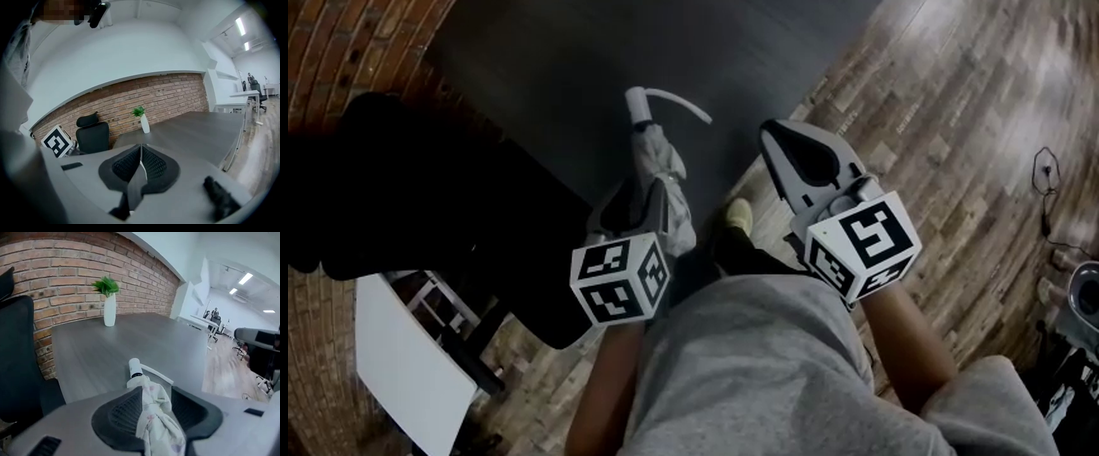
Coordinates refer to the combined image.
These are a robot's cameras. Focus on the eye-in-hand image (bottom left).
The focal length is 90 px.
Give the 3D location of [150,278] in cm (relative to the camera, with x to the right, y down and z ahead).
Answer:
(10.0, -78.3, 89.0)

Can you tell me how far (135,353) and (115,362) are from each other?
0.093 meters

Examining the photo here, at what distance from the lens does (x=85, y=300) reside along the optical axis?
1.864 ft

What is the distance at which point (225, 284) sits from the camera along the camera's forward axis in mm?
2774

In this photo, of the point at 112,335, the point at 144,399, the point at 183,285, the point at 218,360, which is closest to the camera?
the point at 144,399

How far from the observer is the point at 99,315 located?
0.710 m

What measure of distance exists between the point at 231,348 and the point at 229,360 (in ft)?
5.702

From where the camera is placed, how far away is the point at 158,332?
23.21 inches

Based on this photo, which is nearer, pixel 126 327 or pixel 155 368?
pixel 155 368

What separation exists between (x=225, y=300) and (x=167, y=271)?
5376mm

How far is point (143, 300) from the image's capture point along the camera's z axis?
997 mm

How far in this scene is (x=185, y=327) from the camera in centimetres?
82.1

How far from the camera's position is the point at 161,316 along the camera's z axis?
3.604ft

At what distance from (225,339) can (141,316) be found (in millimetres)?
5558

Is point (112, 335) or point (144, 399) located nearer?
point (144, 399)

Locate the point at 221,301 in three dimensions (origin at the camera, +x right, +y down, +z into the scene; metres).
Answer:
(4.806, -2.669, 3.462)

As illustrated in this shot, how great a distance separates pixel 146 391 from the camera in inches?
6.50
